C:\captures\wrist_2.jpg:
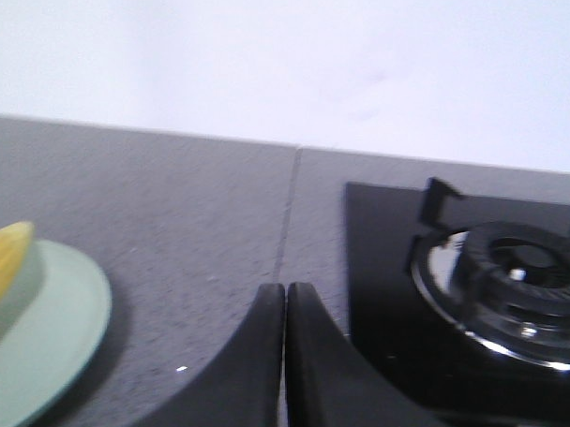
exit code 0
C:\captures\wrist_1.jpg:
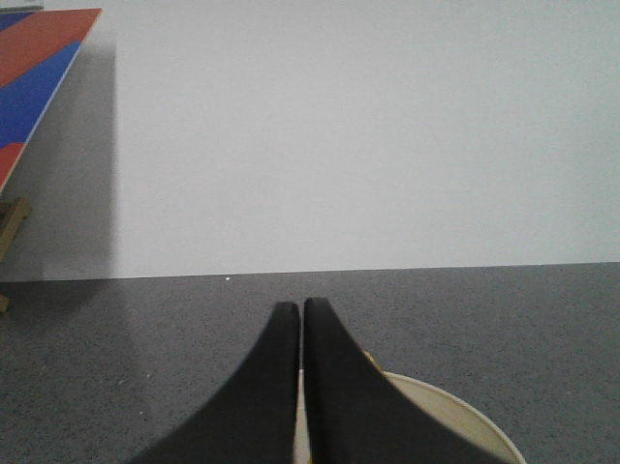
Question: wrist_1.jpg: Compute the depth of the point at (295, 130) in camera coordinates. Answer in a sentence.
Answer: The distance from the camera to the point at (295, 130) is 24.0 inches.

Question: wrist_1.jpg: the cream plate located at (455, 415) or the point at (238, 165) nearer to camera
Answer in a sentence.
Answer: In the comparison between the cream plate located at (455, 415) and the point at (238, 165), the closer to the camera is the cream plate located at (455, 415).

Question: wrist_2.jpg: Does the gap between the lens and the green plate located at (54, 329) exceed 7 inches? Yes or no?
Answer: yes

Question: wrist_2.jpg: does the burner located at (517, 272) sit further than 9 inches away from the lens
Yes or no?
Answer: yes

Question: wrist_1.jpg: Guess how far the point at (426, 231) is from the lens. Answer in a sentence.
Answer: In camera coordinates, the point at (426, 231) has a depth of 25.2 inches.

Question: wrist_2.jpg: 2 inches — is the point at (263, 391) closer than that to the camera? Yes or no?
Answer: no

